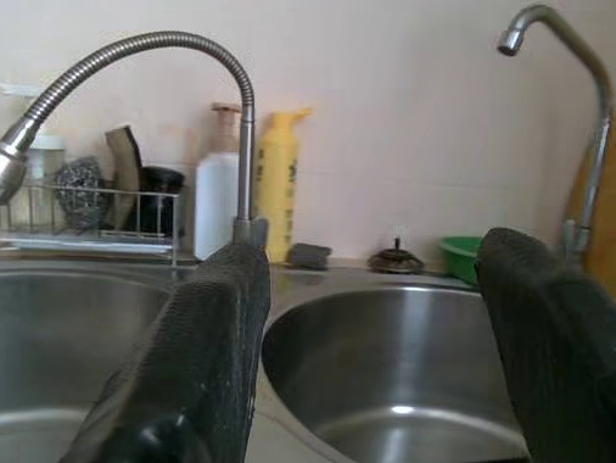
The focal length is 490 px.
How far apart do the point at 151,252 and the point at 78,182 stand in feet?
0.36

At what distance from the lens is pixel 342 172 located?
669 millimetres

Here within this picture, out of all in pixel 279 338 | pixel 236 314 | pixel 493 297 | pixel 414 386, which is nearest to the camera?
pixel 236 314

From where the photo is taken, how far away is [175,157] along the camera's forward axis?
0.64 meters

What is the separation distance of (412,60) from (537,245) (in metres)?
0.62

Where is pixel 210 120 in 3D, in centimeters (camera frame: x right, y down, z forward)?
(-12.4, -14.1, 63.2)

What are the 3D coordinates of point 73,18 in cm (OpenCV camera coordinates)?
(-27.4, -24.9, 58.8)

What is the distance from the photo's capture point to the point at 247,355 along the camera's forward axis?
0.08 meters

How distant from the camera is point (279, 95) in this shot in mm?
637

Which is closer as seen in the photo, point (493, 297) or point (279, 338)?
point (493, 297)

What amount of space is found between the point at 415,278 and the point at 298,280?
15.5 cm

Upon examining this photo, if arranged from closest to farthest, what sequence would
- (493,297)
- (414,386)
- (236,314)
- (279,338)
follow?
(236,314) < (493,297) < (279,338) < (414,386)

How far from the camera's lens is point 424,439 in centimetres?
55.8

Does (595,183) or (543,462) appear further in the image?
(595,183)

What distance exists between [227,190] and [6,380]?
29.9 cm

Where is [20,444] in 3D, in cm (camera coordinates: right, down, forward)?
(-28.3, 20.9, 50.7)

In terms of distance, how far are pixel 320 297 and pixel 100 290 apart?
236 millimetres

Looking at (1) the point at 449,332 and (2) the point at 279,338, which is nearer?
(2) the point at 279,338

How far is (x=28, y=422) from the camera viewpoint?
0.53 metres

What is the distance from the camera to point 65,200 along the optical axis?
1.865 feet

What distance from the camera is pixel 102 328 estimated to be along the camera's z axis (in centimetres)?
53.9

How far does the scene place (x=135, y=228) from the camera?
0.59m

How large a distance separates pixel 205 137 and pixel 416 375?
396 mm
